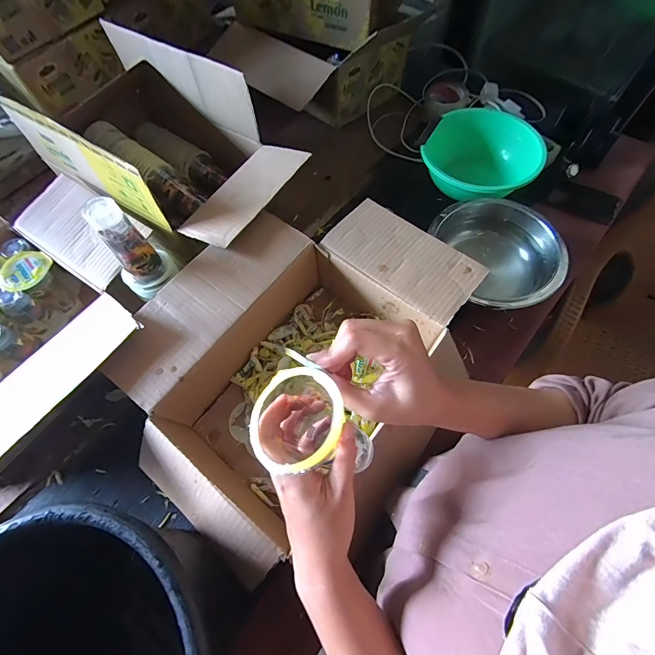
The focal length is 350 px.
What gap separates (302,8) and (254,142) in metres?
0.349

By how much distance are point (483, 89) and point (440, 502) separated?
0.960 metres

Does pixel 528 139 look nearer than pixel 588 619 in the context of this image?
No

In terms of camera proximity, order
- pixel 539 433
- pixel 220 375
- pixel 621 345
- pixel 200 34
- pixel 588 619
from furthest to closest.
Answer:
pixel 621 345 → pixel 200 34 → pixel 220 375 → pixel 539 433 → pixel 588 619

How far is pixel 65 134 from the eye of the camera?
50.1cm

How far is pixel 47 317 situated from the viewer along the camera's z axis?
59.9cm

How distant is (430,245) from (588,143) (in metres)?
0.515

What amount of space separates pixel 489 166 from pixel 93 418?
35.90 inches

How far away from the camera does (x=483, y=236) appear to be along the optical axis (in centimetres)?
64.6

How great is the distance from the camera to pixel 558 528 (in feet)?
0.678

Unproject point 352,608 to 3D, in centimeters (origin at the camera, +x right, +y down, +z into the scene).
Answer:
(1.8, 20.2, 25.0)

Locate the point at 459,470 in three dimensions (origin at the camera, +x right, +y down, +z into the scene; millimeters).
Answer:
(122, 132, 321)

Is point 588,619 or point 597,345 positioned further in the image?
point 597,345

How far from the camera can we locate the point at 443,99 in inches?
33.23

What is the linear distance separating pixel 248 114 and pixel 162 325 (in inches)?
15.16

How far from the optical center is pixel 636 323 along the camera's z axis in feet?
3.331

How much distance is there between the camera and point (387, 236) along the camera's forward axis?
1.770 feet

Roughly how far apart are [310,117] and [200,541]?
2.790ft

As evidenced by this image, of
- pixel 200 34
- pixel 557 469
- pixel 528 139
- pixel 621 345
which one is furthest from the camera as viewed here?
pixel 621 345

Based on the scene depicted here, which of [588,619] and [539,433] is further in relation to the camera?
[539,433]

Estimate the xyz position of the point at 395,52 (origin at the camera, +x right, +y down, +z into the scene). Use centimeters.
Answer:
(15.0, -61.2, 77.2)

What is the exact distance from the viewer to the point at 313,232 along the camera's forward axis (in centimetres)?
70.7

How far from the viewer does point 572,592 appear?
167 millimetres
